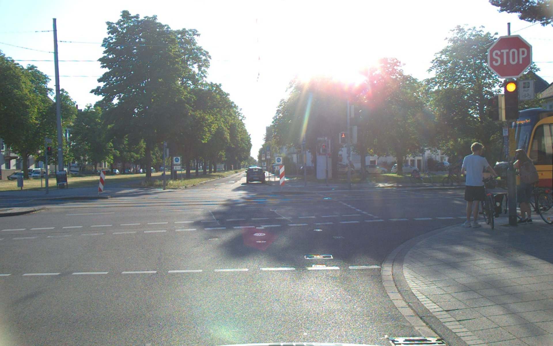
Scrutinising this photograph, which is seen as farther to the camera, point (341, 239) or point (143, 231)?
point (143, 231)

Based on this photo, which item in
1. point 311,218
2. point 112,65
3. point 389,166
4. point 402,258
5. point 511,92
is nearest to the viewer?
point 402,258

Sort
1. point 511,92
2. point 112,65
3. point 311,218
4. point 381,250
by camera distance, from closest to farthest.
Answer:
point 381,250
point 311,218
point 511,92
point 112,65

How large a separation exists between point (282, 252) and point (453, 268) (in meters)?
2.96

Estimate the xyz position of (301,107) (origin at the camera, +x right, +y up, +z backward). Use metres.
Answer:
(1.89, 5.56, -43.41)

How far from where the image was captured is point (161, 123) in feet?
126

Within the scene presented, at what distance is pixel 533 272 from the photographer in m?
6.15

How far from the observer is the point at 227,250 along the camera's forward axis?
8.56m

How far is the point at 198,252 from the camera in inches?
334

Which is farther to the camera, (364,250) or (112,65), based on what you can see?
(112,65)

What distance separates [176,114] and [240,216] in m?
24.8

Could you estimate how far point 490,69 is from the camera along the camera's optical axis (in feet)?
34.5

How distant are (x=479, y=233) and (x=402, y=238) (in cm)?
162

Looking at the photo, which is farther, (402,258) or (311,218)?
(311,218)

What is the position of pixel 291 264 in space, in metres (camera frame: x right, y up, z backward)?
(0.16, -1.44, -7.43)

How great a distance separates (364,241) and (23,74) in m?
61.9

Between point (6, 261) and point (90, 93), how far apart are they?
31089 mm

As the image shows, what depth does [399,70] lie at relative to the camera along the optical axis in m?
33.6

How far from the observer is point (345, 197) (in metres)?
19.9

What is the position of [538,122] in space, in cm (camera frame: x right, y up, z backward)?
(1030, 183, -1858)

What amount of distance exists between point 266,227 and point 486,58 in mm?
6324

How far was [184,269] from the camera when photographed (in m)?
7.13

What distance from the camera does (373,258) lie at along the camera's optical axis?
7.89 metres
